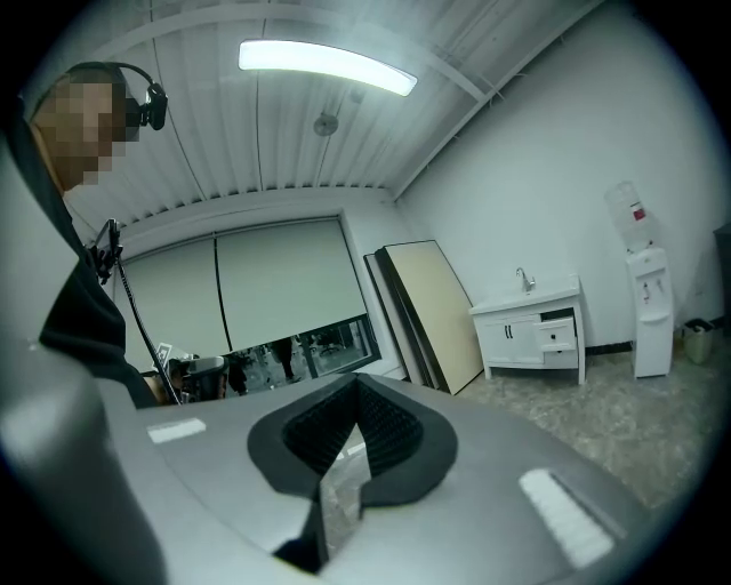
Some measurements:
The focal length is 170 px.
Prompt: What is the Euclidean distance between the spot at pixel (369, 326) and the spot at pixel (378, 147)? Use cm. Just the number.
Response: 245.0

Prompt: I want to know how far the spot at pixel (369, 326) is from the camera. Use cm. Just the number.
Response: 253.0

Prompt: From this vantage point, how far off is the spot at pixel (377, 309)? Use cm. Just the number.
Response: 231.0

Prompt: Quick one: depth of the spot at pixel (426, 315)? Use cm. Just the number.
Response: 182.4

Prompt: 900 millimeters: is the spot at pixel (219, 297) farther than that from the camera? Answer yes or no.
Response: yes

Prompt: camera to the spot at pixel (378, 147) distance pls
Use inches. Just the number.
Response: 72.2

